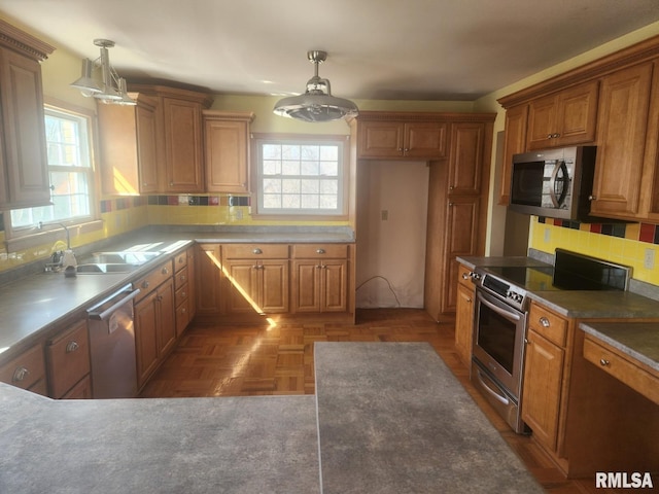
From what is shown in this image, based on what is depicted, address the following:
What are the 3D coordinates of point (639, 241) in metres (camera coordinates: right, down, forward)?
(1.69, -0.03, 2.28)

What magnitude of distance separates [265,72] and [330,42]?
930mm

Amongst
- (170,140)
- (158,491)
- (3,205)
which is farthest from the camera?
(170,140)

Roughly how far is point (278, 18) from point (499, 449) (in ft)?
7.16

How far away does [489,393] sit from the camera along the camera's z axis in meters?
2.72

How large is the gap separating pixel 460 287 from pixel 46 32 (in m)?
3.23

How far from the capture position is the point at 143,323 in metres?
2.71

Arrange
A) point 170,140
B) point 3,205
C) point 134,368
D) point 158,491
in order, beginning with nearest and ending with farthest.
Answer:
1. point 158,491
2. point 3,205
3. point 134,368
4. point 170,140

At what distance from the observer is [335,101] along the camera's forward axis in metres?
2.17

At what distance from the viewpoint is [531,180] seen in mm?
2705

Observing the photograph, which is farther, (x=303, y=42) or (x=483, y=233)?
(x=483, y=233)

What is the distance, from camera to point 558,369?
2025 millimetres

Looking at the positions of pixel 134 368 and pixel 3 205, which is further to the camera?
pixel 134 368

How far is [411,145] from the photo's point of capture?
3992 millimetres

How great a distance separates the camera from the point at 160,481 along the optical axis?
2.52 feet

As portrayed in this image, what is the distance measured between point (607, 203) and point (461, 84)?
1.93 meters

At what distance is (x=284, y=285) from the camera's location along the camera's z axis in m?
4.09

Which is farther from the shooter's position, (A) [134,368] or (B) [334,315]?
(B) [334,315]

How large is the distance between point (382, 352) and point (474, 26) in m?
1.90

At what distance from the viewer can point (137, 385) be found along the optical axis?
2.63 m

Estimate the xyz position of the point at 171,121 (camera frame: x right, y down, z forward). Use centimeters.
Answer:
(-145, -115, 384)

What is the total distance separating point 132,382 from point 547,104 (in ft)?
10.1

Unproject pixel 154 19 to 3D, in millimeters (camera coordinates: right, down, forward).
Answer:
(-933, -1219, 2240)
